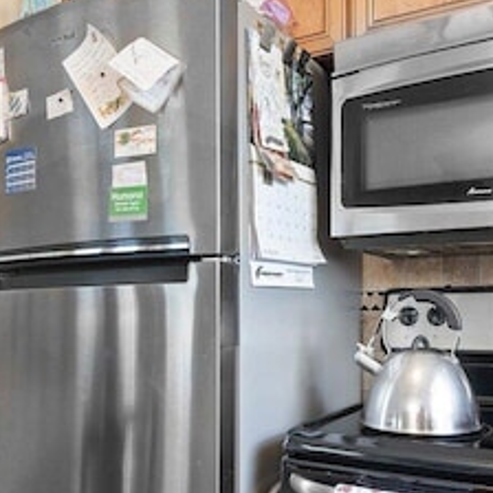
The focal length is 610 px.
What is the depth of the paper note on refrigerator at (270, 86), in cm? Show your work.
Edge pixels: (257, 33), (264, 149)
Actual span ≈ 23.5 cm
Span in pixels = sqrt((264 - 257)^2 + (149 - 33)^2) = 116 px
Distance = focal length * actual span / span in pixels = 610 * 23.5 / 116 = 123.6 cm
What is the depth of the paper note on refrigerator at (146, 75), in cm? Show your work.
Edge pixels: (116, 53), (174, 93)
Actual span ≈ 13.6 cm
Span in pixels = sqrt((174 - 116)^2 + (93 - 53)^2) = 70 px
Distance = focal length * actual span / span in pixels = 610 * 13.6 / 70 = 118.5 cm
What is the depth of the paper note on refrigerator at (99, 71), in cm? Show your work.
Edge pixels: (89, 25), (103, 129)
Actual span ≈ 21.3 cm
Span in pixels = sqrt((103 - 89)^2 + (129 - 25)^2) = 105 px
Distance = focal length * actual span / span in pixels = 610 * 21.3 / 105 = 123.7 cm
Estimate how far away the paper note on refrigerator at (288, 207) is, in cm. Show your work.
Edge pixels: (273, 153), (285, 263)
Actual span ≈ 23.3 cm
Span in pixels = sqrt((285 - 273)^2 + (263 - 153)^2) = 111 px
Distance = focal length * actual span / span in pixels = 610 * 23.3 / 111 = 128.0 cm
